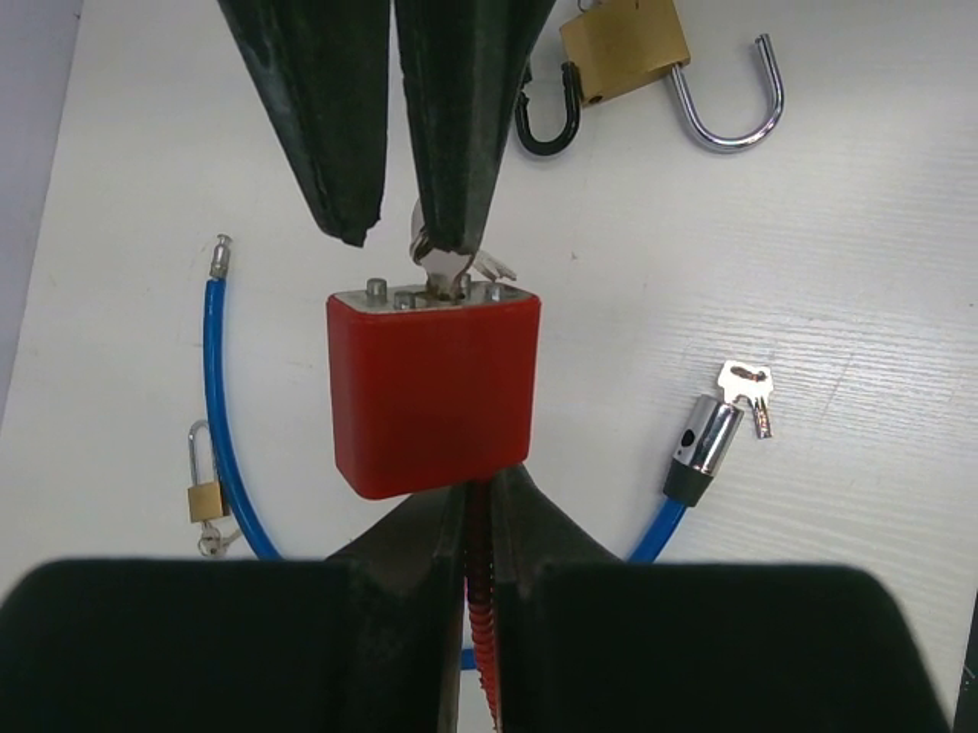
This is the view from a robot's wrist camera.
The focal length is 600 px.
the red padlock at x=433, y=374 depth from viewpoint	9.2 cm
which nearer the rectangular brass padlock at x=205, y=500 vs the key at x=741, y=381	The key
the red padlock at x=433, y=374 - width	3.3 cm
